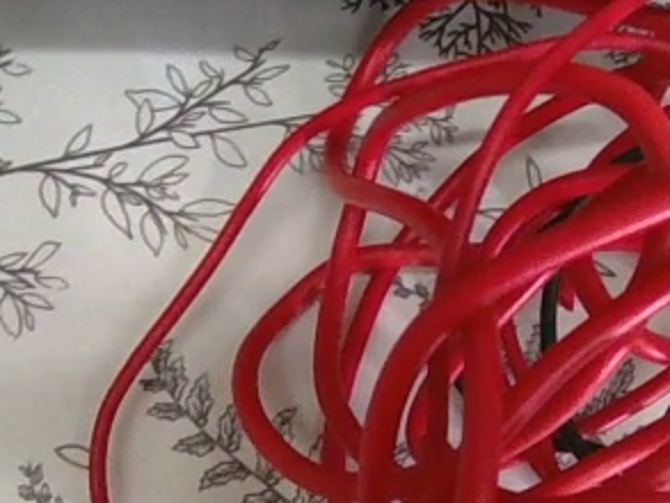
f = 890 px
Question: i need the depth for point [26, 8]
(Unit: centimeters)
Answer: It's 11.6 centimeters away.

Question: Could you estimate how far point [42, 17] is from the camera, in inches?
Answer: Close to 4.6 inches.

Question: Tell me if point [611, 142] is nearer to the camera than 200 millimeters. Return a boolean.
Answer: True

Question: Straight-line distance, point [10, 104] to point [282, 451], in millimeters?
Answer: Just about 54 millimeters.

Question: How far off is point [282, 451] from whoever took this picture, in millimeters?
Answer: That's 99 millimeters.

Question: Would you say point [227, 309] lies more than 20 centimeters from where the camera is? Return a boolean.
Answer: False

